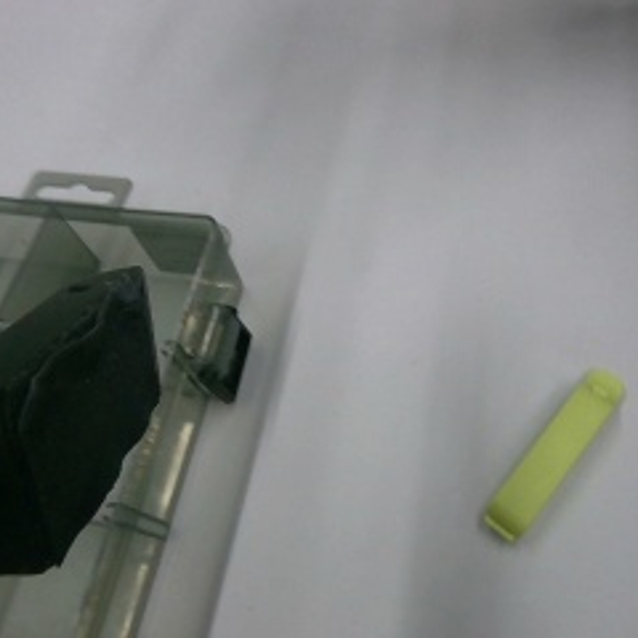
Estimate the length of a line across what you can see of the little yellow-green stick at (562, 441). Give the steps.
Real size ≈ 6.4 cm
Edge pixels: (498, 531), (610, 376)
Size in pixels = √((610 - 498)² + (531 - 376)²) = 191 px
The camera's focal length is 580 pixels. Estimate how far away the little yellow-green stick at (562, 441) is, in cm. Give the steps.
Depth = focal length × real size / size in pixels = 580 × 6.4 / 191 = 19.4 cm
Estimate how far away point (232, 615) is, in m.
0.18
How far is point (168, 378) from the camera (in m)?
0.17
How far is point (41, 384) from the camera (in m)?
0.07
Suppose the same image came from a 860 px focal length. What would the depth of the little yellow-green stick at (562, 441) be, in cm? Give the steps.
Depth = focal length × real size / size in pixels = 860 × 6.4 / 191 = 28.8 cm
